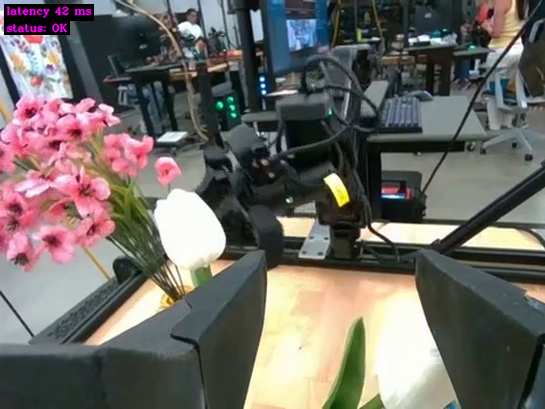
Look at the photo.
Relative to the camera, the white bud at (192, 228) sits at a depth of twenty-two centimetres.
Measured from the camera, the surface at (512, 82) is three hundred forty-four centimetres away.
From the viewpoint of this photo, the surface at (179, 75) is four hundred thirty-one centimetres away.
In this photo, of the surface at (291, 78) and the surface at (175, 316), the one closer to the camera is the surface at (175, 316).
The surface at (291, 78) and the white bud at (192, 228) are one hundred twenty-five centimetres apart.
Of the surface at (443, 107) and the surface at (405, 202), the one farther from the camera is the surface at (405, 202).
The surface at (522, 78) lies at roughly three hundred thirty-eight centimetres from the camera.
